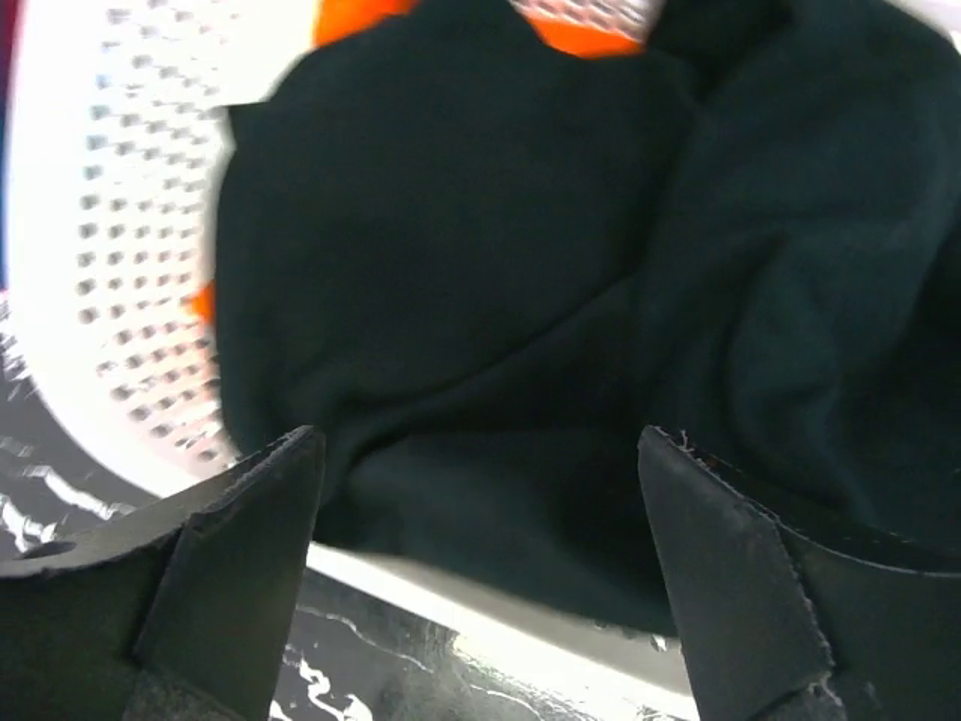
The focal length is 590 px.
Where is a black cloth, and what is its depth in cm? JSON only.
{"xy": [505, 251], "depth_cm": 17.9}
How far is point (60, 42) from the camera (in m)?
0.203
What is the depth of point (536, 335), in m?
0.186
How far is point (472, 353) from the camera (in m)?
0.180
